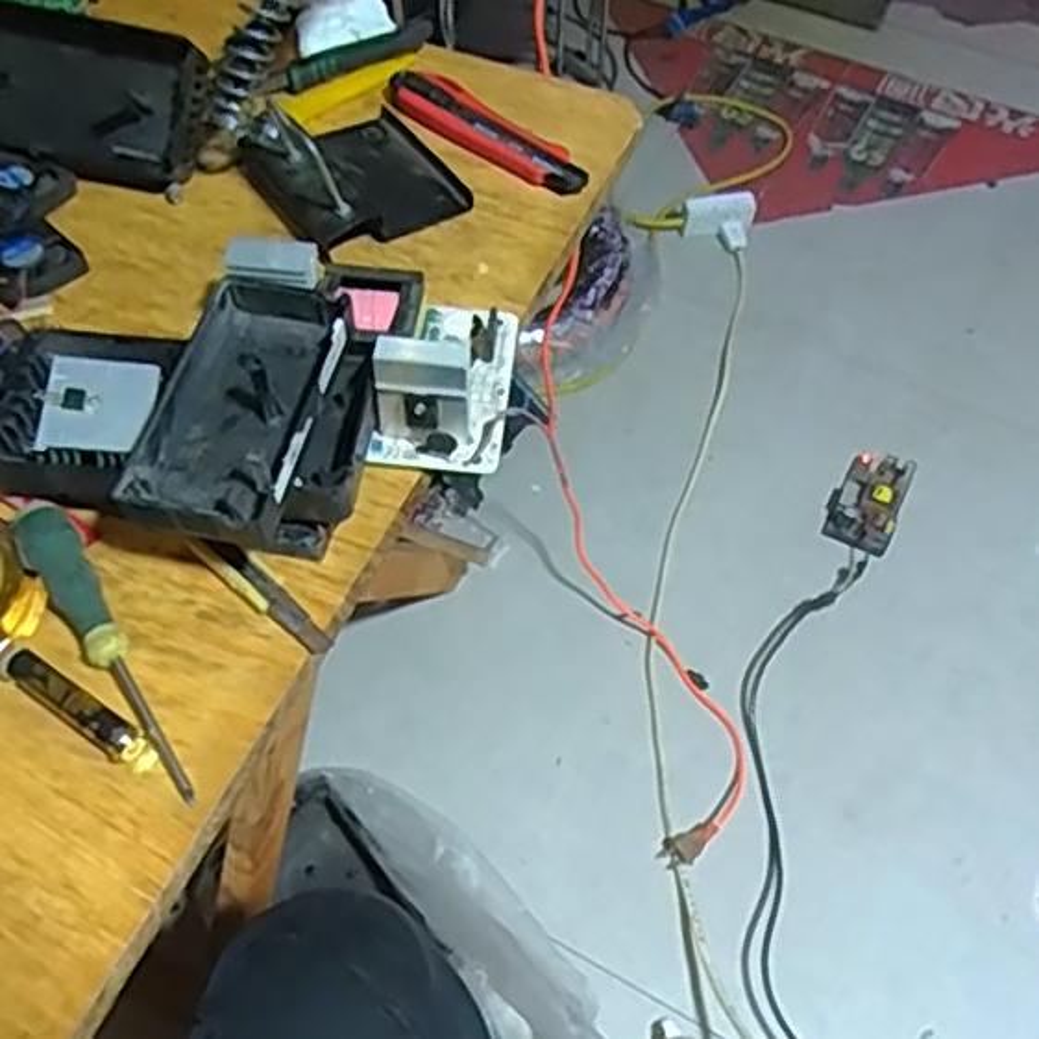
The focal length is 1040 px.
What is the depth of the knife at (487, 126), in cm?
65.3
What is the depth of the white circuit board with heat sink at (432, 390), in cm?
51.6
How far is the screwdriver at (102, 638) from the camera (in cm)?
43.9
